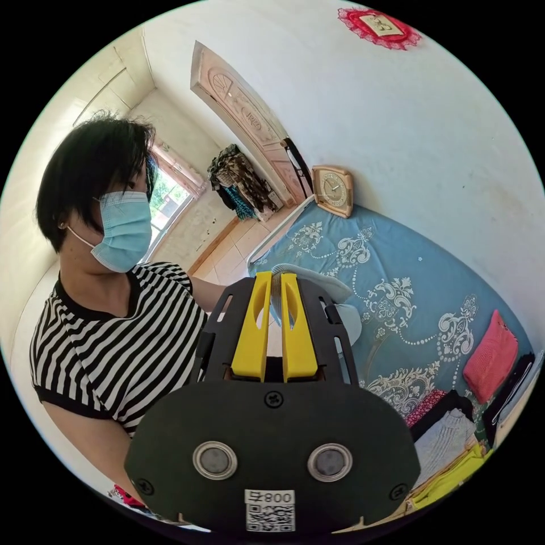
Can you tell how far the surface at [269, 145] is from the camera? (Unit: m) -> 1.502 metres
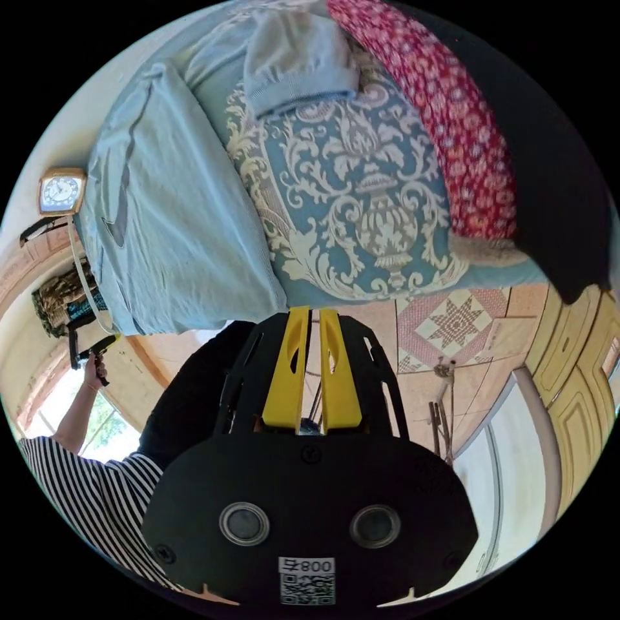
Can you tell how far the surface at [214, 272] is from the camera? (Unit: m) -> 0.297 metres
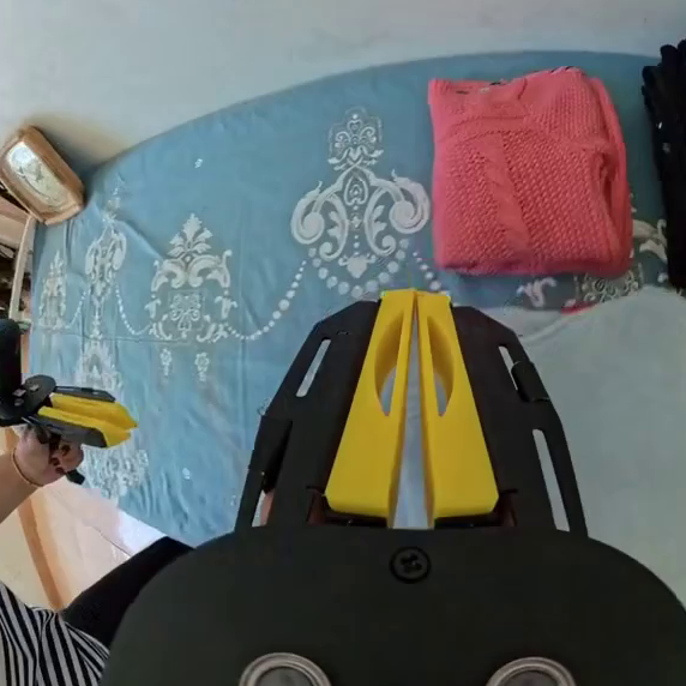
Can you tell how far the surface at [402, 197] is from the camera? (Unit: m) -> 0.543 metres
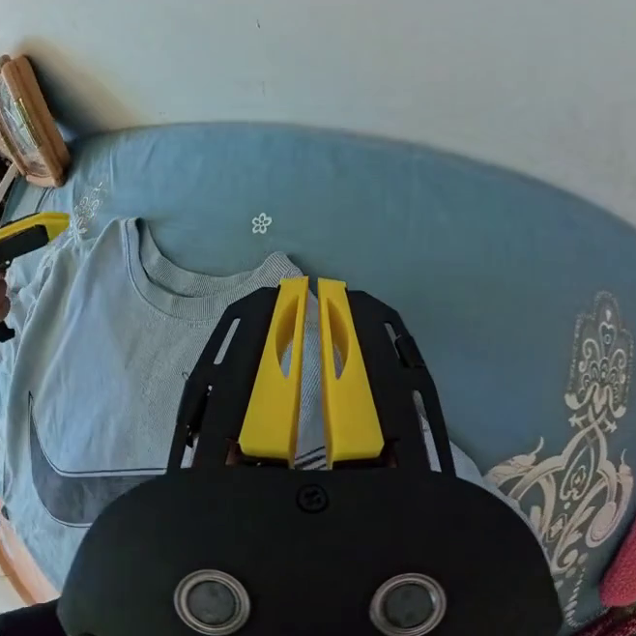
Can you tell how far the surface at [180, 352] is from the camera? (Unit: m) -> 0.299 metres
